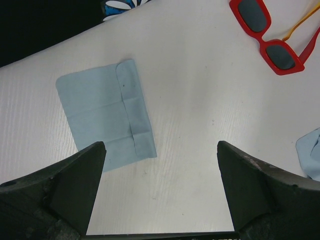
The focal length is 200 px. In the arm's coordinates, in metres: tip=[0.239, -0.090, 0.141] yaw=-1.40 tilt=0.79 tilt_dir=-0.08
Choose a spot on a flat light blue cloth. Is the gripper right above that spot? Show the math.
Flat light blue cloth: pixel (105, 112)
Going straight down, the gripper lands at: (138, 123)
Gap right in the image ≈ -0.043 m
Gap up in the image ≈ 0.017 m
Image right, in the arm's axes = (cos(yaw), sin(yaw)) = (cos(-1.40), sin(-1.40)) = (0.170, -0.985)
Image up, in the arm's axes = (-sin(yaw), cos(yaw)) = (0.985, 0.170)
Move = gap right × image right + gap up × image up = -0.043 × (0.170, -0.985) + 0.017 × (0.985, 0.170) = (0.009, 0.045) m
Goal = tip + move = (0.239, -0.090) + (0.009, 0.045) = (0.248, -0.045) m
Length of the move = √(0.009² + 0.045²) = 0.046 m
Lined up (within 0.02 m)? 0.046 ≥ 0.02, so no
